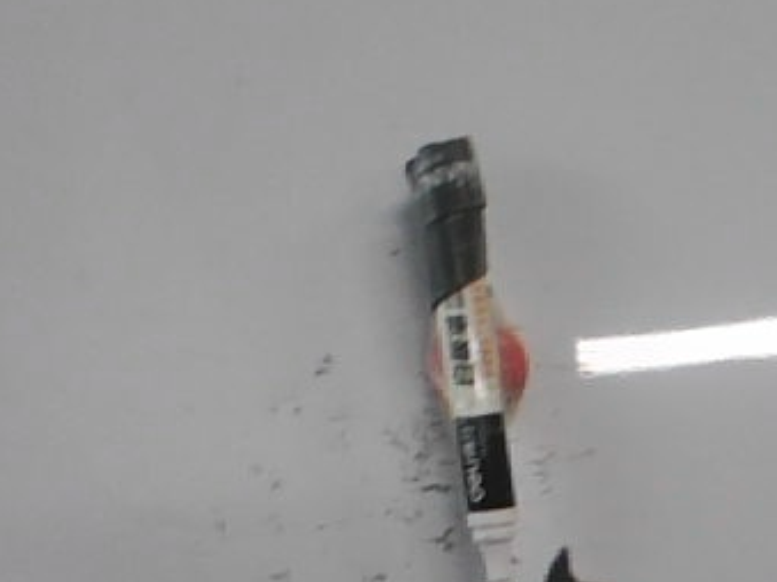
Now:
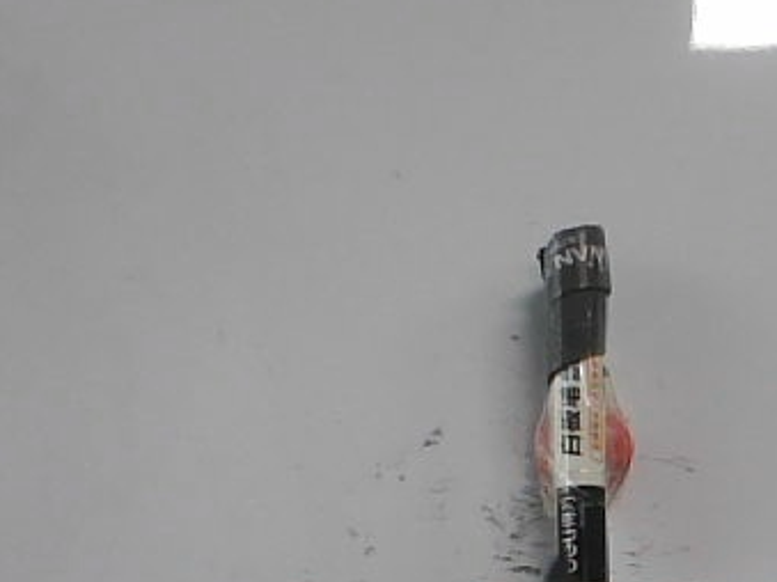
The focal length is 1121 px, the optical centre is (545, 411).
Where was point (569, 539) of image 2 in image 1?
[473, 468]
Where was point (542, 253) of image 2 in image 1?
[410, 166]
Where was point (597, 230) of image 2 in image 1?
[464, 143]
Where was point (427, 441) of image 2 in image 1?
[318, 369]
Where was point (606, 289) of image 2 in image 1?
[481, 205]
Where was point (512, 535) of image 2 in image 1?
[417, 455]
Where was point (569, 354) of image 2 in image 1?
[452, 279]
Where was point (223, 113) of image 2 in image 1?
[45, 24]
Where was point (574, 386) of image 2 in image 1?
[459, 314]
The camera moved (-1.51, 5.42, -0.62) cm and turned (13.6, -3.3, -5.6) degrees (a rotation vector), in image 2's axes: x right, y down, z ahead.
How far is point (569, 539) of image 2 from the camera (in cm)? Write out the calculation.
Match in image 1: (473, 468)
Lens distortion: small
With the camera's turn undone = (473, 468) rotated by (-13.6, 3.3, 5.6) degrees = (517, 738)
Parallax in y = 738 - 539 = 199 px
Pixels from centre = 738 - 411 = 327 px
Depth = (focal length · move down - pixels from centre · move ahead) / parallax = (1121 · 5.42 - 327 · (-0.62)) / 199 = (6075.82 - (-202.74)) / 199 = 6278.56 / 199 = 31.6 cm
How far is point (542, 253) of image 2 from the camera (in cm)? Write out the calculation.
Match in image 1: (410, 166)
Lens distortion: small
With the camera's turn undone = (410, 166) rotated by (-13.6, 3.3, 5.6) degrees = (489, 428)
Parallax in y = 428 - 253 = 175 px
Pixels from centre = 428 - 411 = 17 px
Depth = (focal length · move down - pixels from centre · move ahead) / parallax = (1121 · 5.42 - 17 · (-0.62)) / 175 = (6075.82 - (-10.54)) / 175 = 6086.36 / 175 = 34.8 cm
